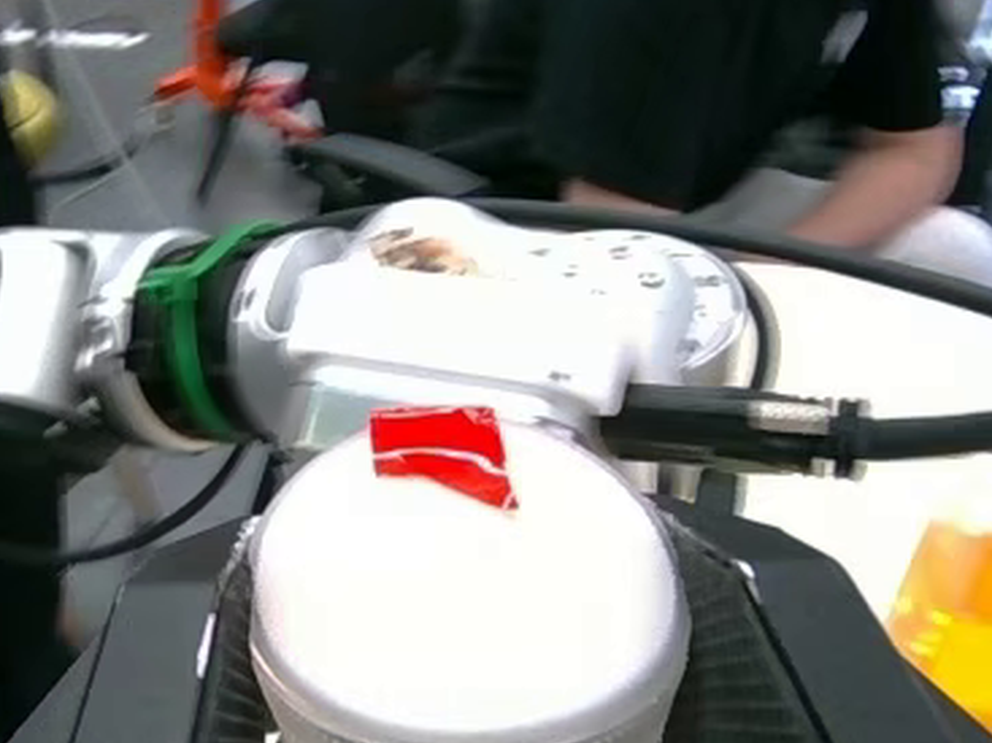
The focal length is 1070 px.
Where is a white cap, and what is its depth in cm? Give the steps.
Pixel: (471, 663)
Edges: (252, 649), (685, 649)
Span in pixels = 685 - 252 = 433 px
Real span ~ 3.2 cm
Distance = focal length * real span / span in pixels = 1070 * 3.2 / 433 = 7.9 cm
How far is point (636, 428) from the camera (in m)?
0.17
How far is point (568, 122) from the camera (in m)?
0.91
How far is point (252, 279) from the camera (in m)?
0.27
